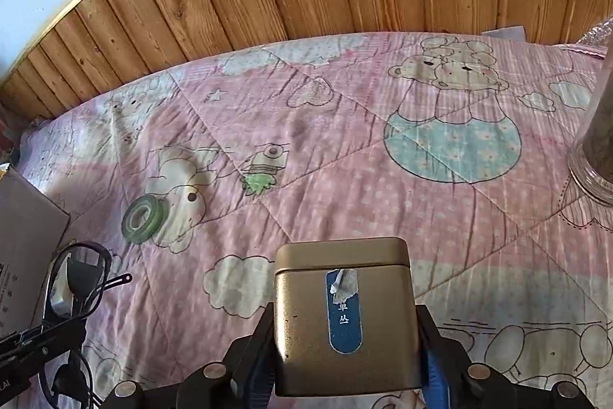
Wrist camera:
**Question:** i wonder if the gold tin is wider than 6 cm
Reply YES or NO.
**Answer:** NO

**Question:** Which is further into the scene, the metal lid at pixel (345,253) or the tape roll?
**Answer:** tape roll

